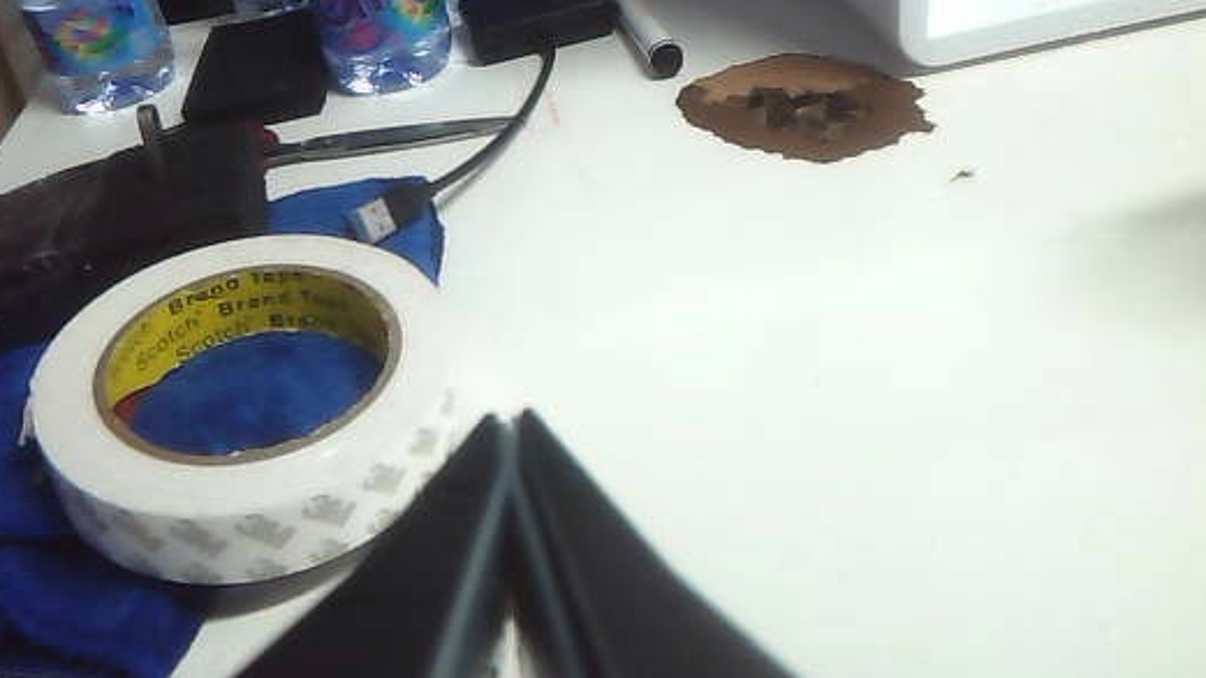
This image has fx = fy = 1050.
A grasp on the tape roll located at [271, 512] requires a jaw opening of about 0.110 metres.
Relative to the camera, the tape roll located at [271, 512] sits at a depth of 0.268 metres.
